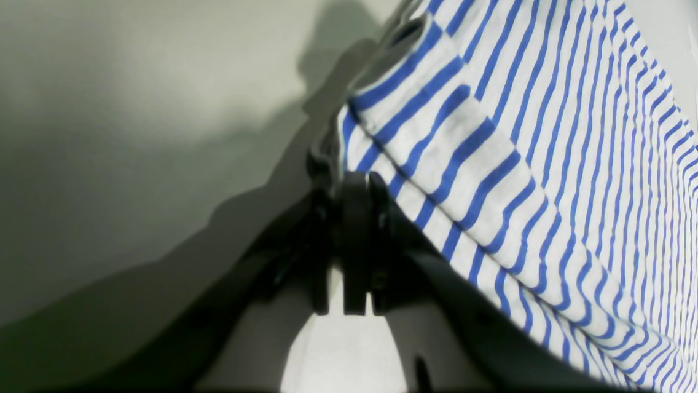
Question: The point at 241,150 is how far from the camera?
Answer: 10.7 centimeters

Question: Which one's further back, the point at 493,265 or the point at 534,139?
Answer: the point at 534,139

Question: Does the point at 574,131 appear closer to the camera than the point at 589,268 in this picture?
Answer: nope

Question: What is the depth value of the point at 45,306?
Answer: 7.9 centimeters

